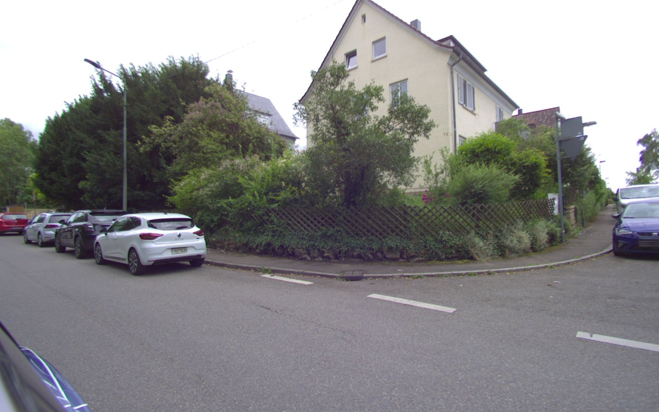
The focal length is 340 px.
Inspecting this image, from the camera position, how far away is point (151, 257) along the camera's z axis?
7777 mm

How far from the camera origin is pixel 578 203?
47.3ft

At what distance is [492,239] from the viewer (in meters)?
9.18

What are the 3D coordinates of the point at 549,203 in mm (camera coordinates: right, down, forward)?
(6884, -64, 10851)

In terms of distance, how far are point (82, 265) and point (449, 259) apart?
9923mm

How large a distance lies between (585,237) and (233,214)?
12373mm

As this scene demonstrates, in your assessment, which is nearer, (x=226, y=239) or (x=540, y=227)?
(x=540, y=227)

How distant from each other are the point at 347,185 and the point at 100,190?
1436 centimetres

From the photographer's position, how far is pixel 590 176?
14.8 metres

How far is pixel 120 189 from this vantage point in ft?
56.6

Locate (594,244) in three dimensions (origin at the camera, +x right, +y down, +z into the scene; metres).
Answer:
(8.01, 1.13, 10.50)

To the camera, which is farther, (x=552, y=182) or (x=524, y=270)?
(x=552, y=182)

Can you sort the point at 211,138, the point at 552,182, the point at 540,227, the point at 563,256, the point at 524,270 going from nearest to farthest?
the point at 524,270 < the point at 563,256 < the point at 540,227 < the point at 211,138 < the point at 552,182

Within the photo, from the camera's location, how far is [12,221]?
21.2 m

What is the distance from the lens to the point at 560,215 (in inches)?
458

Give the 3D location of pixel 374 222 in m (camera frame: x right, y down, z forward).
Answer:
(1.19, 0.41, 9.03)

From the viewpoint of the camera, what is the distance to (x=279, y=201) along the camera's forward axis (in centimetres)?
1091

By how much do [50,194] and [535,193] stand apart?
89.1 ft

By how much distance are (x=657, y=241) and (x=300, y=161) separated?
359 inches

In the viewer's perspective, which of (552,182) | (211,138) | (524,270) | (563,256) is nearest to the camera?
(524,270)

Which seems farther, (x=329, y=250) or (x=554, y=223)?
(x=554, y=223)

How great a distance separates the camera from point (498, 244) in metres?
9.13

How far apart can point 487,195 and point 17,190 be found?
1845 inches
